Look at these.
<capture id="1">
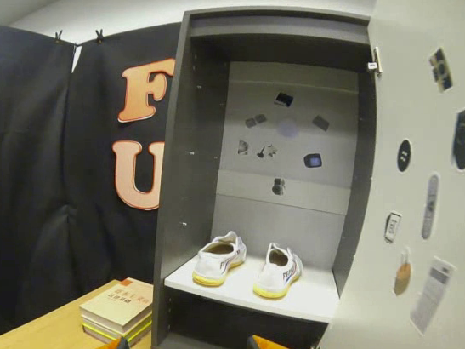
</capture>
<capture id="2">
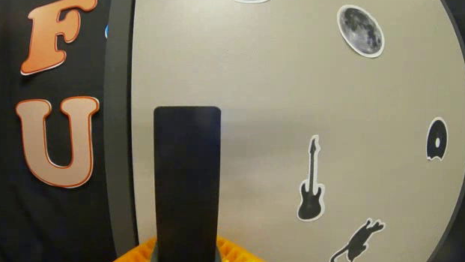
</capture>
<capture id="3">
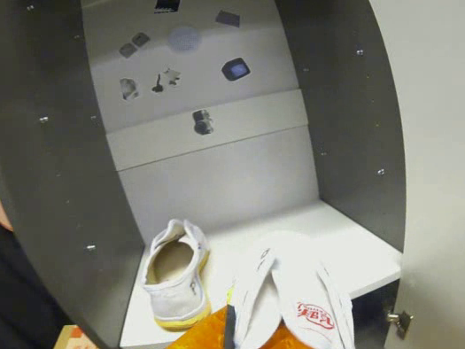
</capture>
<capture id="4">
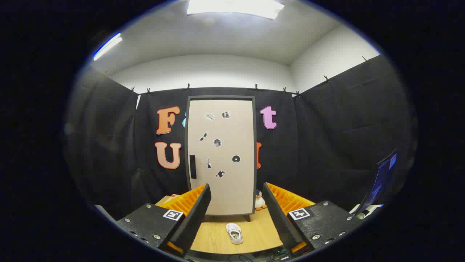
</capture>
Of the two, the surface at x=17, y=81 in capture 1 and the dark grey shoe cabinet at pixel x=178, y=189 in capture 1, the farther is the surface at x=17, y=81 in capture 1.
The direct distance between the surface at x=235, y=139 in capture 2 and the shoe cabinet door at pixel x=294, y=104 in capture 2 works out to 4.4 centimeters.
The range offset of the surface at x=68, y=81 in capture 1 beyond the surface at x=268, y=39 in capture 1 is 62.8 centimeters.
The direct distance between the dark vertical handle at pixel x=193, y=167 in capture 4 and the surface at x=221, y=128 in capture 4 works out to 27.4 centimeters.
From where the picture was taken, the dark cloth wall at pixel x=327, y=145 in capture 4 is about 92.1 centimeters away.
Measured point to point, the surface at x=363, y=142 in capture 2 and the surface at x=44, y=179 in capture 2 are 79.2 centimeters apart.
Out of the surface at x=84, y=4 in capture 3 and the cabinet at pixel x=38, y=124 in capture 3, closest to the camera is the cabinet at pixel x=38, y=124 in capture 3.
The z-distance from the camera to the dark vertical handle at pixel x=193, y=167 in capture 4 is 56.1 centimeters.
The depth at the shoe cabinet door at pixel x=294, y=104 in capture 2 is 14.8 centimeters.
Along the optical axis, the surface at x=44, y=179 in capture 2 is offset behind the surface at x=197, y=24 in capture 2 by 43.0 centimeters.
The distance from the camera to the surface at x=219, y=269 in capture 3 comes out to 39.1 centimeters.
